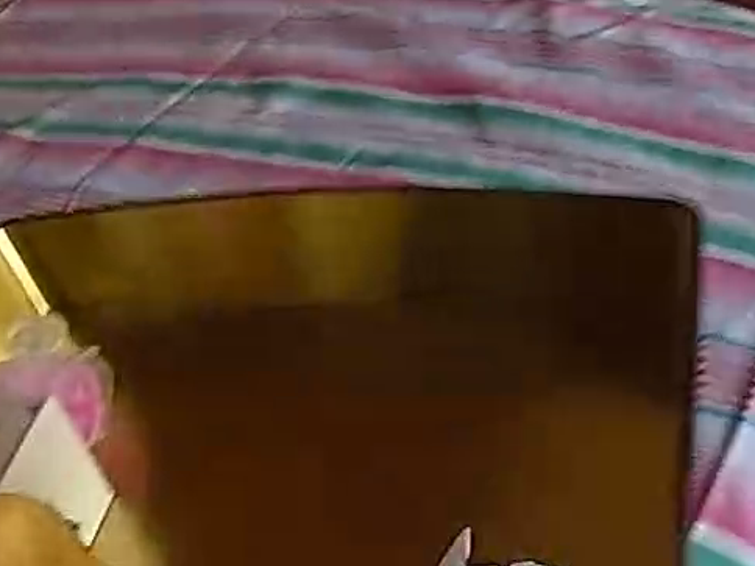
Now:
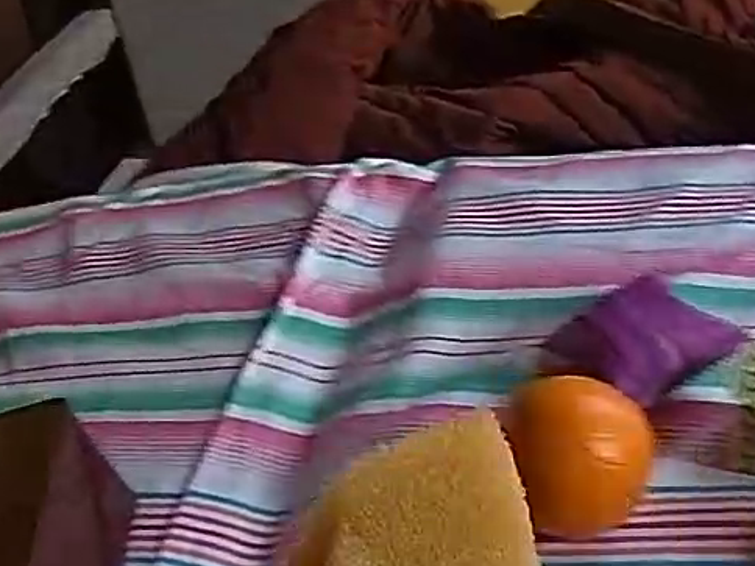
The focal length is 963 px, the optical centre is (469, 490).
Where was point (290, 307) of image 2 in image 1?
out of view
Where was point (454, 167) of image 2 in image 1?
out of view
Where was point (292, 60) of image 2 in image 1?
out of view
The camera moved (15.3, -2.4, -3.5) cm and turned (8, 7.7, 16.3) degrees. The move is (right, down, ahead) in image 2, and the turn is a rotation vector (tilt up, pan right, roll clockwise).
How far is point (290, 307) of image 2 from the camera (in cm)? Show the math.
Match in image 1: out of view, so can't triangulate
Depth ≈ 41.5 cm
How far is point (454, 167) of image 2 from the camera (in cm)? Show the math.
Match in image 1: out of view, so can't triangulate
Depth ≈ 47.8 cm
